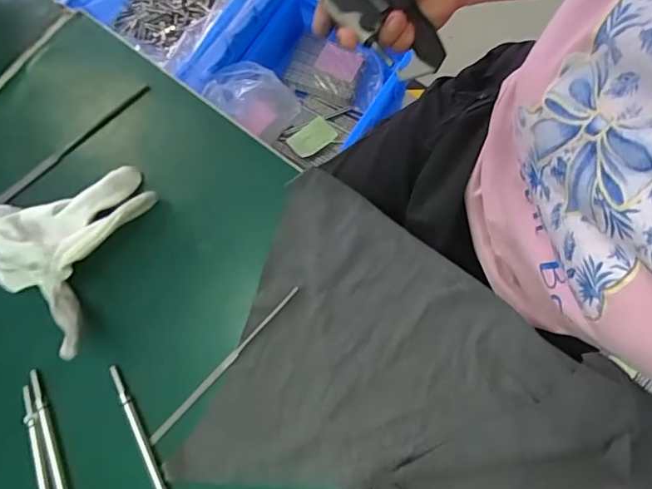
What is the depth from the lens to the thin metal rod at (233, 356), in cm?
32.8
